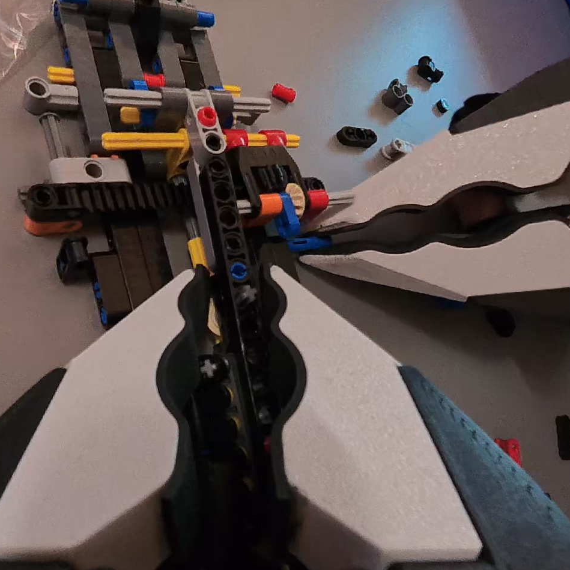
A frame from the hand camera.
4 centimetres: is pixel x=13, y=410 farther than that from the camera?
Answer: yes
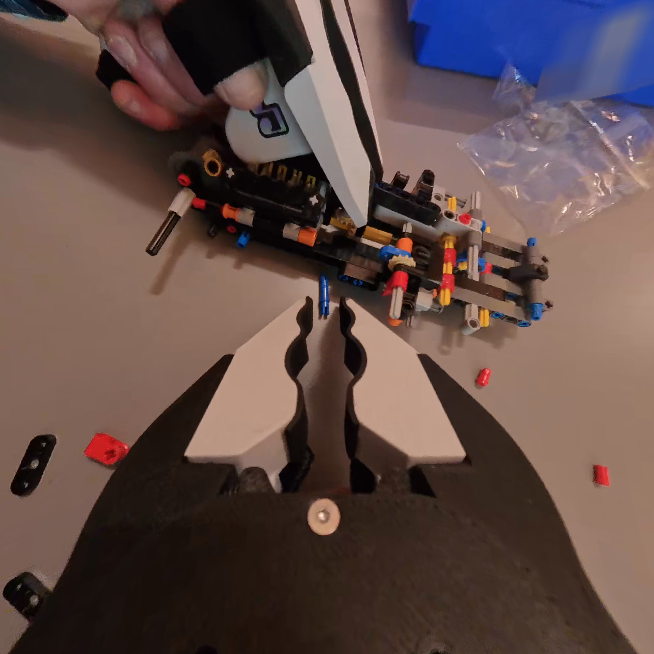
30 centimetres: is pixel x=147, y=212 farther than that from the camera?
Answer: no
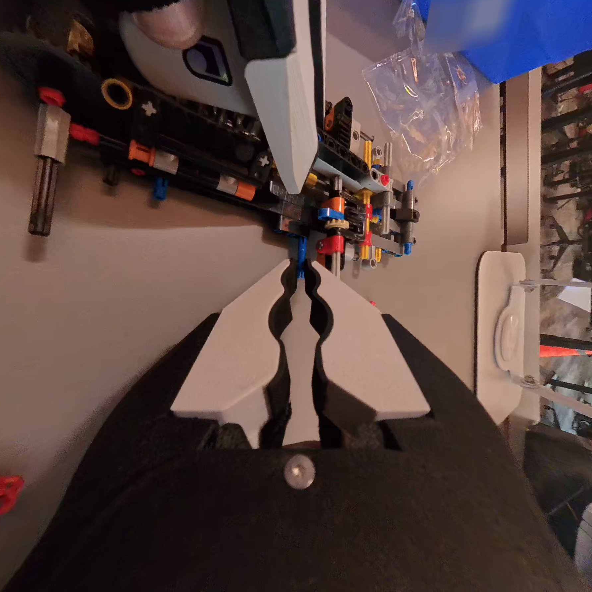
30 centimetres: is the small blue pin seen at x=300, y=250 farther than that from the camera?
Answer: no
